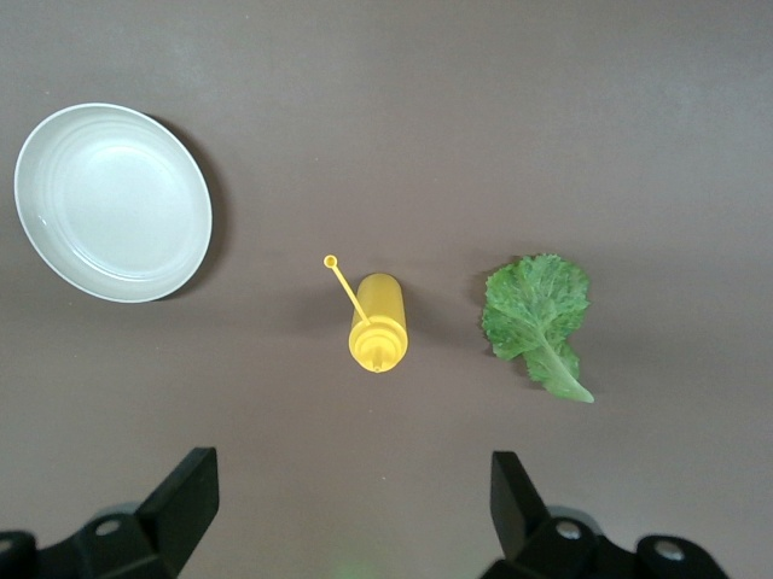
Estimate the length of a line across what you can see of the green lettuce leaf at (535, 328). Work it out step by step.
Actual size ≈ 13.8 cm
Edge pixels: (532, 257), (539, 382)
Size in pixels = √((539 - 532)² + (382 - 257)²) = 125 px
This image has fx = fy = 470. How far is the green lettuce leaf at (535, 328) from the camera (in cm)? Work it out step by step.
Distance = focal length × actual size / size in pixels = 470 × 13.8 / 125 = 51.9 cm
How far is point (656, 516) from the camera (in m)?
0.588
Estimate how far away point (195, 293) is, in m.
0.516
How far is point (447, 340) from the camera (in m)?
0.526
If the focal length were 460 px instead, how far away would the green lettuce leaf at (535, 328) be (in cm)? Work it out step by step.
Distance = focal length × actual size / size in pixels = 460 × 13.8 / 125 = 50.8 cm
